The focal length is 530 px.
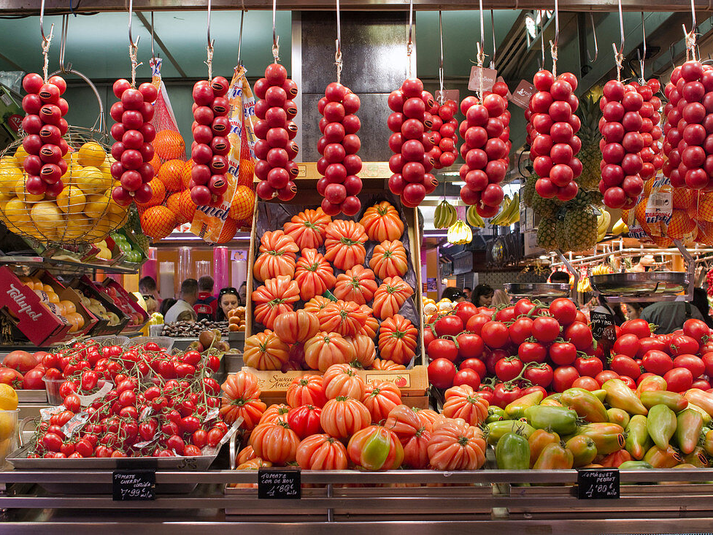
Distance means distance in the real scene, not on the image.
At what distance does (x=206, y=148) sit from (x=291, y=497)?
1462 millimetres

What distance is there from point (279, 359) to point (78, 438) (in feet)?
2.81

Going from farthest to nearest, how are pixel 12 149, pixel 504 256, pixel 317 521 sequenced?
pixel 504 256 > pixel 12 149 > pixel 317 521

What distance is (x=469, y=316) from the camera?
291cm

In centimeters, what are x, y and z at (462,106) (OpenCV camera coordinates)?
(48, -74, 241)

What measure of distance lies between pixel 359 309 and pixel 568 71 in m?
5.19

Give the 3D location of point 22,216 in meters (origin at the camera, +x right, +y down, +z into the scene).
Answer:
(-1.75, -0.27, 2.83)

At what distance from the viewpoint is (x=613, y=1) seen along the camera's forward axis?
2713 millimetres

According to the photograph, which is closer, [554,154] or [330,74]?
[554,154]

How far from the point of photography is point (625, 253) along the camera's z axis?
7014 mm

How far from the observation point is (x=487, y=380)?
2.59m

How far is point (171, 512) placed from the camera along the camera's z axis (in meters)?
1.76

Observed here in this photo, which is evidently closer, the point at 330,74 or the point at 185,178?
the point at 185,178

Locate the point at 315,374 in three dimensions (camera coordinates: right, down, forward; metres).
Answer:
(-0.18, 0.48, 2.41)

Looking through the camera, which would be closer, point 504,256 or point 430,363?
point 430,363

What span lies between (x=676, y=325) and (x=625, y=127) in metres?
4.46

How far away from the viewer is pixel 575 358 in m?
2.60

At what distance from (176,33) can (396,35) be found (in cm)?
364

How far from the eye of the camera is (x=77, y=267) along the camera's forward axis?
446cm

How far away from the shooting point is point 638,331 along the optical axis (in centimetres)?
281

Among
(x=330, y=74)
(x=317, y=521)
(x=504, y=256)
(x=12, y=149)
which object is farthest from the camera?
(x=504, y=256)

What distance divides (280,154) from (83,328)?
9.47 ft

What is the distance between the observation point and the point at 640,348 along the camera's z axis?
8.94 feet
